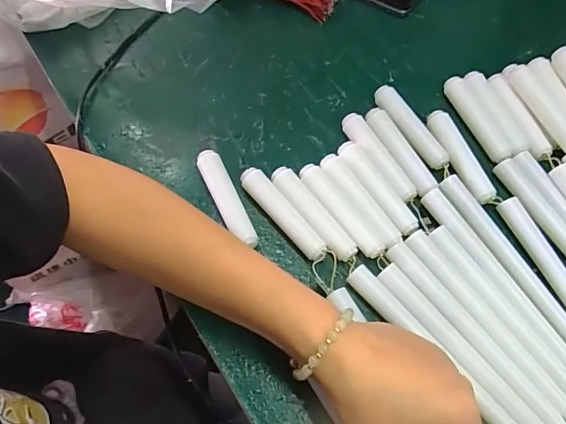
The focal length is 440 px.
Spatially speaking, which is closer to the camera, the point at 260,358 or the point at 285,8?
the point at 260,358

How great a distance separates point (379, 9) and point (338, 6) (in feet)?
0.145

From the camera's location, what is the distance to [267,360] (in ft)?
0.976

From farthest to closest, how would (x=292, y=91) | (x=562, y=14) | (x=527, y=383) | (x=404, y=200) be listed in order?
(x=562, y=14), (x=292, y=91), (x=404, y=200), (x=527, y=383)

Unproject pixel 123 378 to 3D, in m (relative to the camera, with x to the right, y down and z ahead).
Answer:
(-0.195, 0.205, 0.536)

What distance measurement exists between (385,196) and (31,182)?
24.3cm

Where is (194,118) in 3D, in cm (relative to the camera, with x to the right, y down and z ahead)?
(-8.2, -8.6, 40.3)

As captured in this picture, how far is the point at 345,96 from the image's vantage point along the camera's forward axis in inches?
16.09

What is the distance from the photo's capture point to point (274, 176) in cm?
34.8

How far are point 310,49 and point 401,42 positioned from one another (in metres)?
0.092

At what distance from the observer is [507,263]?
0.329 meters

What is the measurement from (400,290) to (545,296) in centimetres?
10.5

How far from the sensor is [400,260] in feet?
1.046

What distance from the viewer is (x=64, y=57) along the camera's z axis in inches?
17.49

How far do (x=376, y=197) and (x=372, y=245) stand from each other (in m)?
0.043

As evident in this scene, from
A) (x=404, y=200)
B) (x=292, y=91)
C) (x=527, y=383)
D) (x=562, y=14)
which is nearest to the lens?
(x=527, y=383)

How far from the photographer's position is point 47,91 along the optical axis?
61.6cm

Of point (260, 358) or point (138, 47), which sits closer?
point (260, 358)

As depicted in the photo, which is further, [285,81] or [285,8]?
[285,8]

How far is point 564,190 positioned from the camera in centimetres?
34.2

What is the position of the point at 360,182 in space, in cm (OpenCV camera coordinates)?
(6.2, -2.3, 34.7)

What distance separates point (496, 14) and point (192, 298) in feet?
1.375

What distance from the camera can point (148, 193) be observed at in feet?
0.922
